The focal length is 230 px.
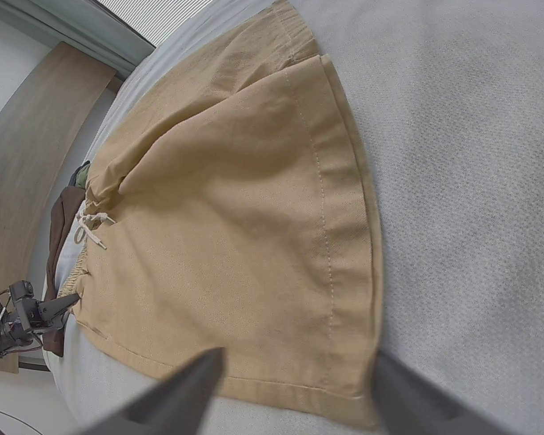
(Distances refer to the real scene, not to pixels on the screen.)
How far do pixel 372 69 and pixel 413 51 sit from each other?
3.0 cm

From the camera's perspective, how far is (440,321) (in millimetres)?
67

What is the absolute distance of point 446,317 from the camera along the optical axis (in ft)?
0.218

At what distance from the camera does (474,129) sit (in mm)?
79

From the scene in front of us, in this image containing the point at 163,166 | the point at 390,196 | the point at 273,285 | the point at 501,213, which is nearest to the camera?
the point at 501,213

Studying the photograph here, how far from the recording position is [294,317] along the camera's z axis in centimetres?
10.4

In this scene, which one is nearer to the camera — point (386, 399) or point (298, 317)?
point (386, 399)

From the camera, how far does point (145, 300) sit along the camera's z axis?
0.193 m

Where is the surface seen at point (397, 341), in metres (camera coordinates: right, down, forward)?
(0.048, 0.048, 0.074)

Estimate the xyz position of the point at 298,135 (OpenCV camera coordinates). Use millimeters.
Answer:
(14, -44, 120)

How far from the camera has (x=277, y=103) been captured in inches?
4.74

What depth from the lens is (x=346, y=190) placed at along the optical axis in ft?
0.348

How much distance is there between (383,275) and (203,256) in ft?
0.393

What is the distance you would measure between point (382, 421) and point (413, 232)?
0.257 ft

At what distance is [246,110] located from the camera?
0.129m

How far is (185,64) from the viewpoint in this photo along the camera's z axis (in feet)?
0.985

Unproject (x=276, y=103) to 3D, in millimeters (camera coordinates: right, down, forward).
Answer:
(2, -63, 121)

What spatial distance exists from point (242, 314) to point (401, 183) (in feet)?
0.350

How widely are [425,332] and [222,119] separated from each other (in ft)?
0.503

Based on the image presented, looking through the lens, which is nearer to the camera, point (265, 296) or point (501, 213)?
point (501, 213)

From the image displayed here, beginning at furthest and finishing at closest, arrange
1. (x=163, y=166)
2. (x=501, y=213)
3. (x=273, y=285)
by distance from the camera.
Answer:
(x=163, y=166), (x=273, y=285), (x=501, y=213)

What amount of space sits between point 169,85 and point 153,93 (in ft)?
0.125
